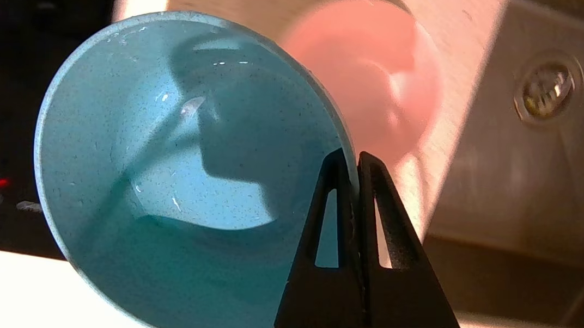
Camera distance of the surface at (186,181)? Around 182 mm.
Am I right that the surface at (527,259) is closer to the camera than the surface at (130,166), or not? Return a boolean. false
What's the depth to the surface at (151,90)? It's about 164 mm away.
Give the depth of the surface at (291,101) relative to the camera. About 161 mm from the camera.
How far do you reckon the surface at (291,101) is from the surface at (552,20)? I get 573 mm.
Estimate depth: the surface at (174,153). Around 179 mm.
